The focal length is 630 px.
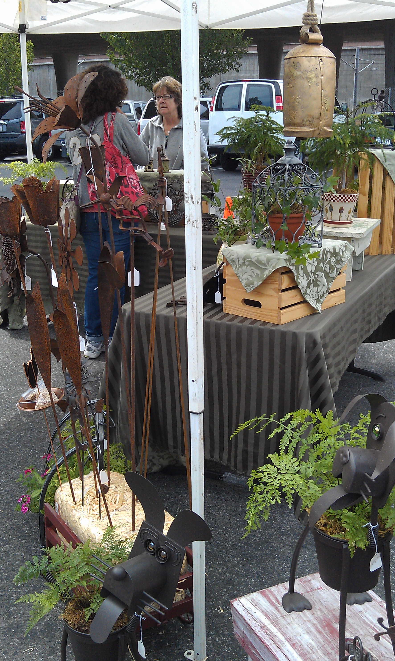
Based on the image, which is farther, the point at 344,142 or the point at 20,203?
the point at 344,142

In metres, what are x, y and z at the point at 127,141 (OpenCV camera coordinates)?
(-0.35, -0.95, 3.16)

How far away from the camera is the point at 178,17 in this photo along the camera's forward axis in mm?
5208

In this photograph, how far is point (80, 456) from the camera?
71.0 inches

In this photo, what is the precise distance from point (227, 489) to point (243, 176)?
1271 mm

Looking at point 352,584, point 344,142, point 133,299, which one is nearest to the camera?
point 352,584

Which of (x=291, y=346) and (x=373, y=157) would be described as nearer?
(x=291, y=346)

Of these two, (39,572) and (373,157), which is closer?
(39,572)

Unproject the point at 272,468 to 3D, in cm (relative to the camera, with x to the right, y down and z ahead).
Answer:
(15, 28, 127)

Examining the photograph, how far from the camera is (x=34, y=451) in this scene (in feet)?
9.15

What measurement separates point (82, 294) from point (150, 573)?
3.18 m

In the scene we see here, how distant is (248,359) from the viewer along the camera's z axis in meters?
2.13

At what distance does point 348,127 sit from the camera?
9.05 feet

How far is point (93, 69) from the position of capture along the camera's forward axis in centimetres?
214

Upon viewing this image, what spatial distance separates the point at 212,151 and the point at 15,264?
40.6ft

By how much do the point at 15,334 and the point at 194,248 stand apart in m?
3.16

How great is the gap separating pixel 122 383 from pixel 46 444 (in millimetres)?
734

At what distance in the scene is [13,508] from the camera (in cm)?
237

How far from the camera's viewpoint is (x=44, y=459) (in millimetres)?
2666

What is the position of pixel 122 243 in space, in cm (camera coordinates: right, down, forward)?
(-41, -48, 342)

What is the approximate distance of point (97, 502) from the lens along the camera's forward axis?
1880mm

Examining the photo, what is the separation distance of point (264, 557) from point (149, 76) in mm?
17307

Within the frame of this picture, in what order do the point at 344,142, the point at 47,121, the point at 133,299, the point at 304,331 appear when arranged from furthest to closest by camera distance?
the point at 344,142
the point at 304,331
the point at 133,299
the point at 47,121
